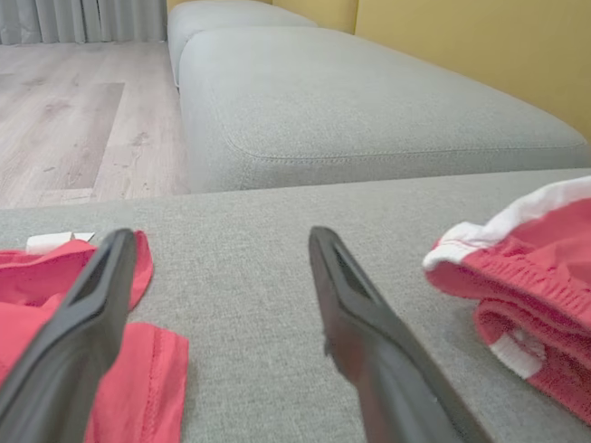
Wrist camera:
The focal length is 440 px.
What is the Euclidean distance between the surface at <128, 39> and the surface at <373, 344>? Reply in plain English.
Roughly 362.3 cm.
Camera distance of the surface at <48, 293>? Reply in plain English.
Approximately 21.3 cm.
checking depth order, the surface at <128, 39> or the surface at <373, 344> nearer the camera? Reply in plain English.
Looks like the surface at <373, 344>.
